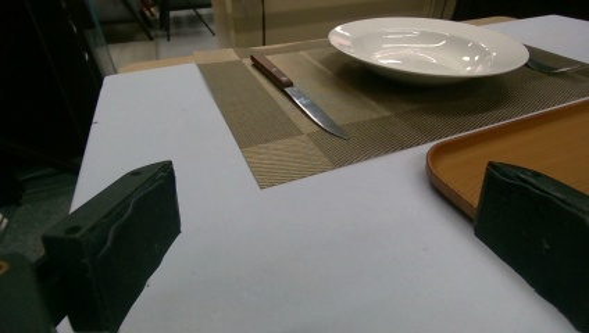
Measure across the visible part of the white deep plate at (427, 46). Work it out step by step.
Physical size ≈ 19.7 cm
Opposite edges: (334, 47), (529, 55)
Size in the image = √((529 − 334)² + (55 − 47)²) = 195 px
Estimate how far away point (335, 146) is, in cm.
24.1
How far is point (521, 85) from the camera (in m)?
0.334
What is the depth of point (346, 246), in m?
0.166
